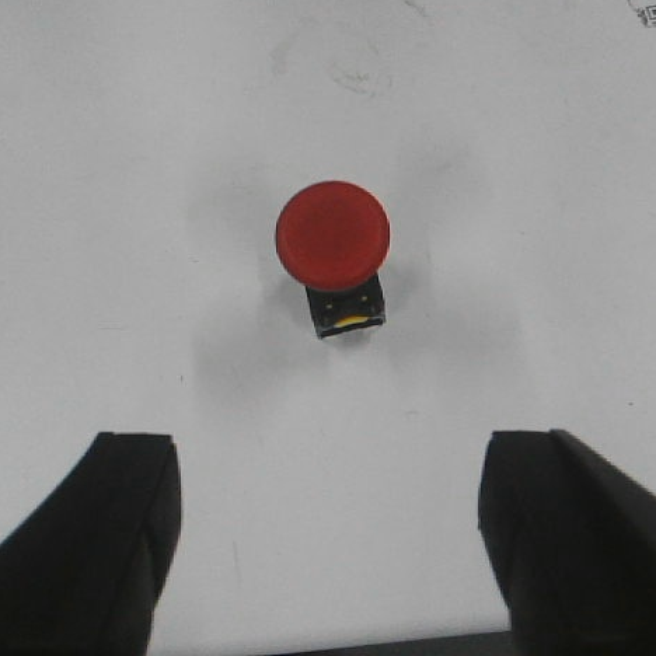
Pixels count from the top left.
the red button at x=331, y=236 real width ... 37 mm
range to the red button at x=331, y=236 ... 227 mm
